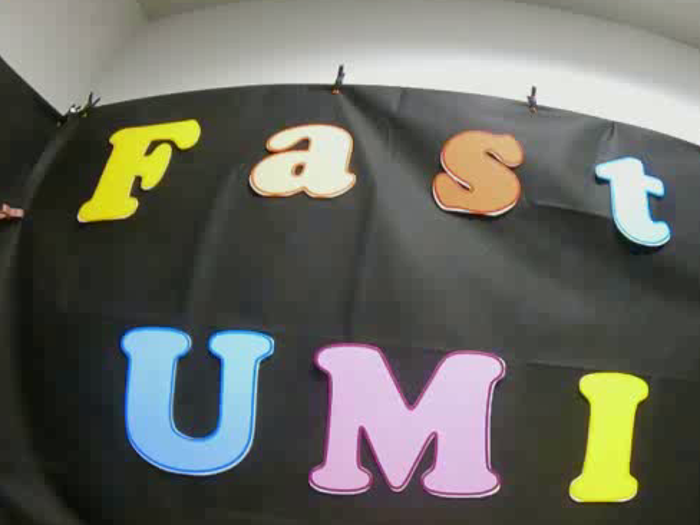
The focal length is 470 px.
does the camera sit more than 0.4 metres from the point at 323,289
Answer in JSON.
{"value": true}
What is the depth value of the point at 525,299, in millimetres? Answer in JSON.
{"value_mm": 873}
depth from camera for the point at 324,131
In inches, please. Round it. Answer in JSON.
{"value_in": 42}
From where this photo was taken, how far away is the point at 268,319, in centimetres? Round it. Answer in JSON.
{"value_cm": 89}
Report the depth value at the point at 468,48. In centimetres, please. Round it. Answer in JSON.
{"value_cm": 129}
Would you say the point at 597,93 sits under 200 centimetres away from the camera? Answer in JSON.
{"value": true}
